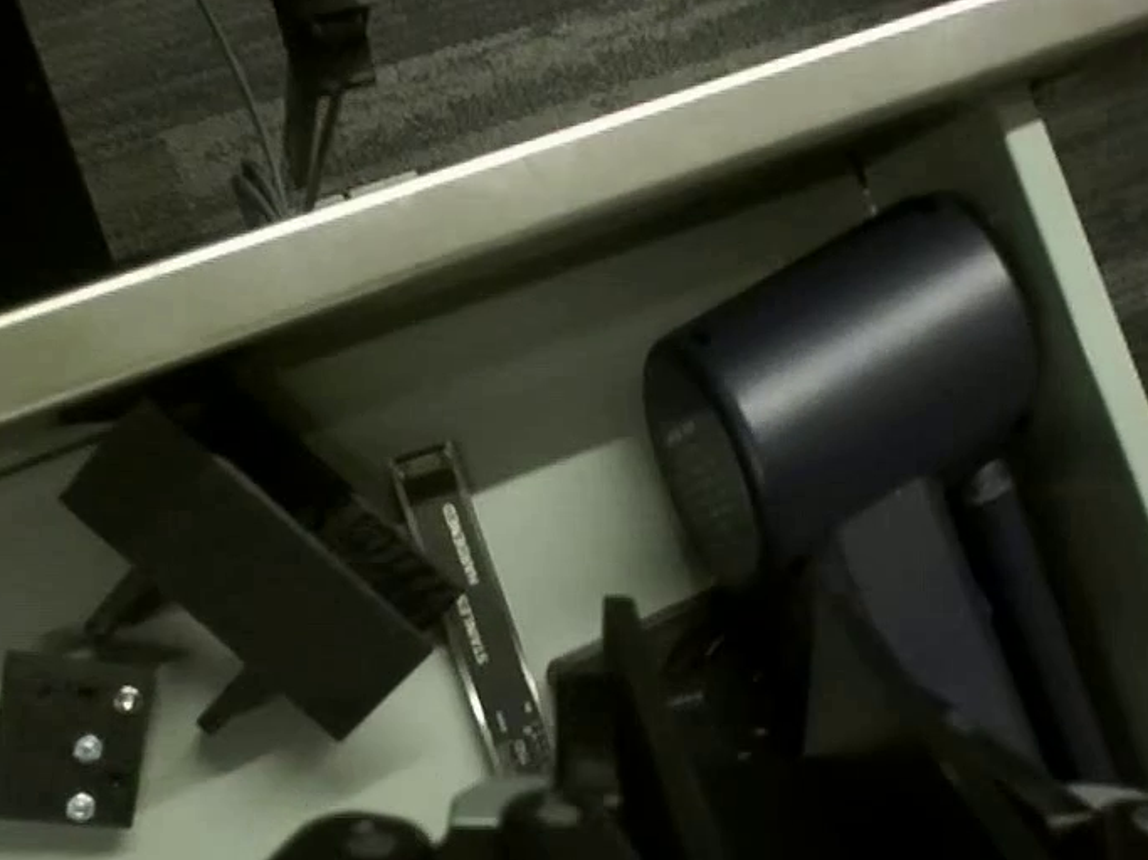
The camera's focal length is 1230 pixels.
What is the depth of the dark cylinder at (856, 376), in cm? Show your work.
True size ≈ 8.7 cm
Opposite edges: (668, 483), (1016, 286)
Size in pixels = √((1016 - 668)² + (483 - 286)²) = 400 px
Depth = focal length · true size / size in pixels = 1230 · 8.7 / 400 = 26.8 cm
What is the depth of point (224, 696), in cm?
25.8
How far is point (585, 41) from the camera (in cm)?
115.9
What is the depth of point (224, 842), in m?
0.28
